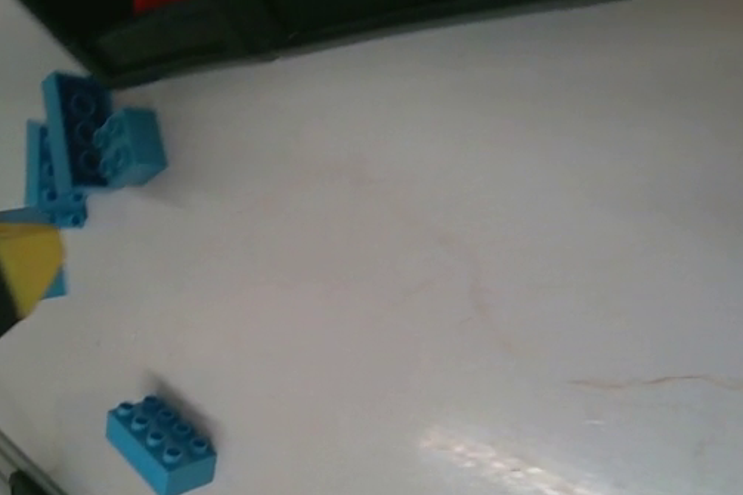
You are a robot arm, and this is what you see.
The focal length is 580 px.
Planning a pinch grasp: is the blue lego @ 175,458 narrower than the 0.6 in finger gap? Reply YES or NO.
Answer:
NO.
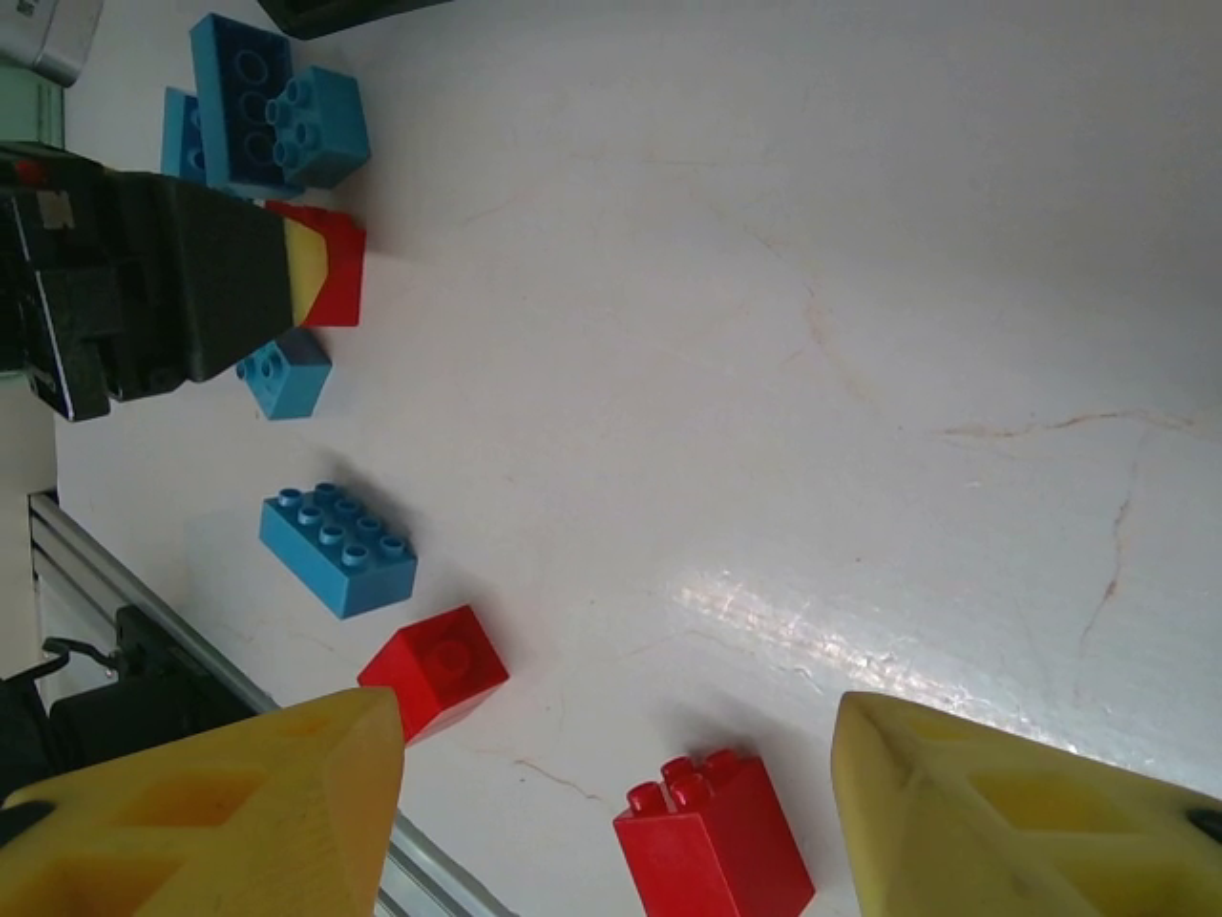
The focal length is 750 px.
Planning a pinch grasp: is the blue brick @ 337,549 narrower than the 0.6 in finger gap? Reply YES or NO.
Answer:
NO.
